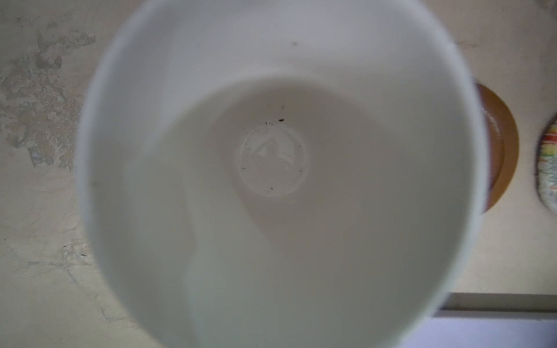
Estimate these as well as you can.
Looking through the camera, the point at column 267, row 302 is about 2.6 in away.
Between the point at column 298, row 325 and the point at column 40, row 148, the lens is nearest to the point at column 298, row 325.
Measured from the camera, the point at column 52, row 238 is 7.5 in away.
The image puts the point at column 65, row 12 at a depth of 6.5 in.
